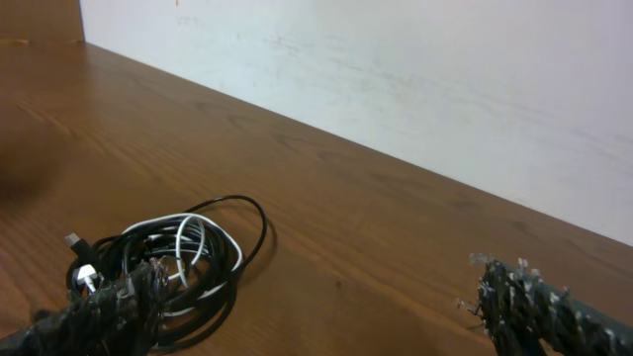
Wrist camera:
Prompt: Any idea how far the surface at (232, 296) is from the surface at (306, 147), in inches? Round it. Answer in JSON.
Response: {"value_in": 13}

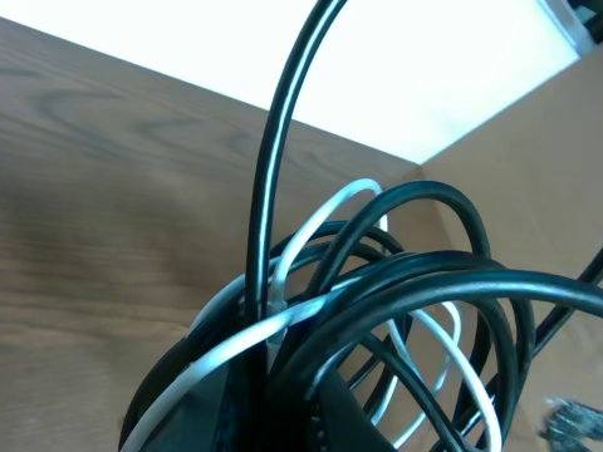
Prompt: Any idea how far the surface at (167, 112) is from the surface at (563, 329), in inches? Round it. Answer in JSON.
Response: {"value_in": 30}

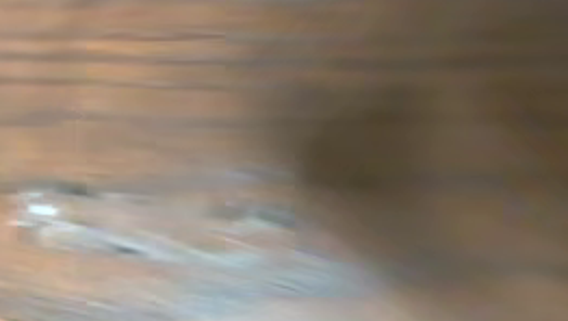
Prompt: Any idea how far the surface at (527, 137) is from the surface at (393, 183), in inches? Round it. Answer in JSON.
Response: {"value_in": 1}

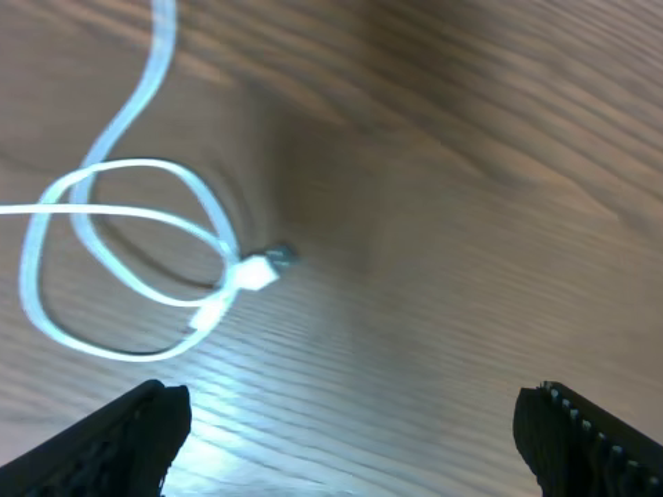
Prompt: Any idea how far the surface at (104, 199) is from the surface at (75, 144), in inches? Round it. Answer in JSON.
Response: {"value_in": 1}

